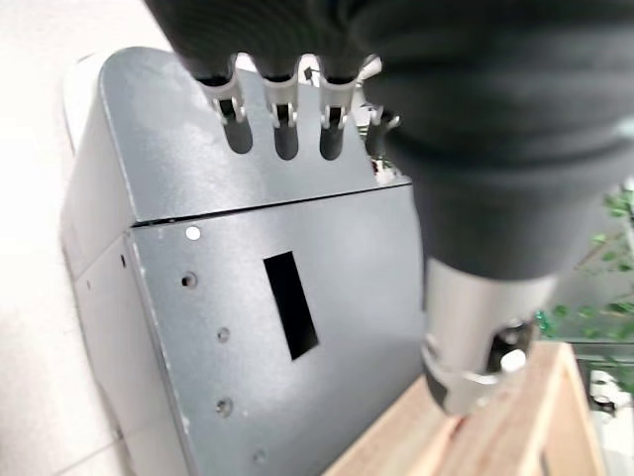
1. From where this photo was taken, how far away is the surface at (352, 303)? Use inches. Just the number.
14.3
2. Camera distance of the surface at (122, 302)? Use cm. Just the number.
27.3
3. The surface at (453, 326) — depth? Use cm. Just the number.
7.6
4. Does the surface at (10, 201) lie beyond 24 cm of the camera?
Yes.
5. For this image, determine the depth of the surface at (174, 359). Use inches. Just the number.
8.9
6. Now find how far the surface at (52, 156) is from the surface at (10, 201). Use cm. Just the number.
10.9
